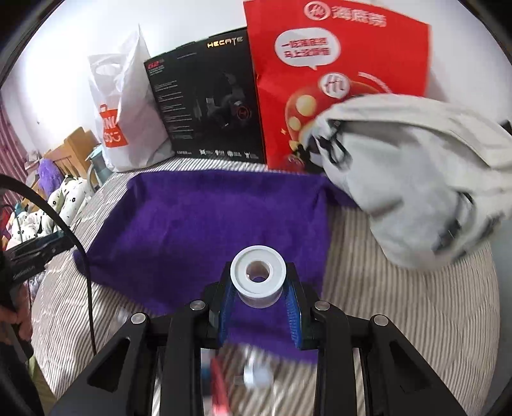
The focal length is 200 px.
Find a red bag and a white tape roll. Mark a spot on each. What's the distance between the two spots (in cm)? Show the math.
Red bag: at (317, 54), depth ≈ 15.7 cm
White tape roll: at (258, 269), depth ≈ 10.4 cm
Difference in the image plane ≈ 22.1 cm
Depth difference = 15.7 - 10.4 = 5.3 cm
Total distance = √(difference in the image plane² + depth difference²) = √(22.1² + 5.3²) = 22.7 cm
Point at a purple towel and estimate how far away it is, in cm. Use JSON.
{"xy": [168, 240], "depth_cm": 25.4}
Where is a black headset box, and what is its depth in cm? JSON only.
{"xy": [201, 83], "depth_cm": 24.6}
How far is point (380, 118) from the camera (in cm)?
12.1
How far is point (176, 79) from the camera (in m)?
0.247
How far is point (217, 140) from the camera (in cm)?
33.2
